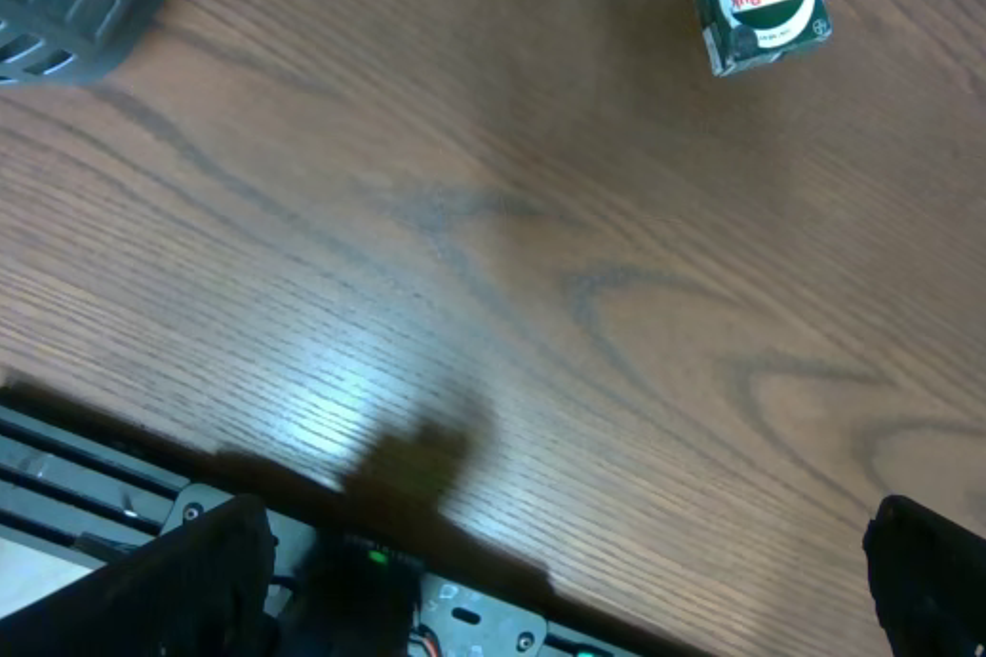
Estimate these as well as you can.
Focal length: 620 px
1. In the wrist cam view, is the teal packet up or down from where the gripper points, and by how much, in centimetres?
6.9 up
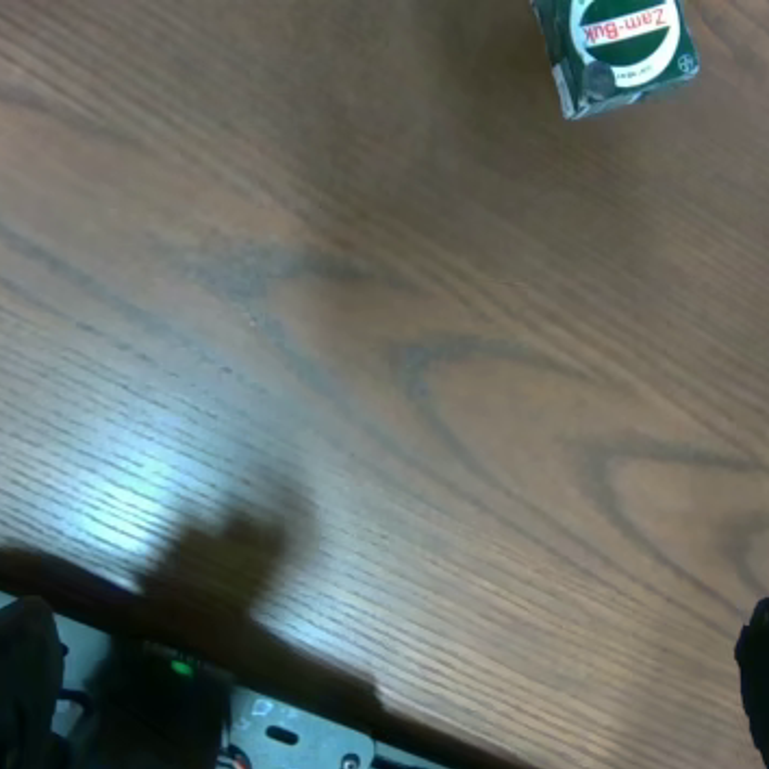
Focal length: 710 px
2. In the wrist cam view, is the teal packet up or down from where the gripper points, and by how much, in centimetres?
7.0 up
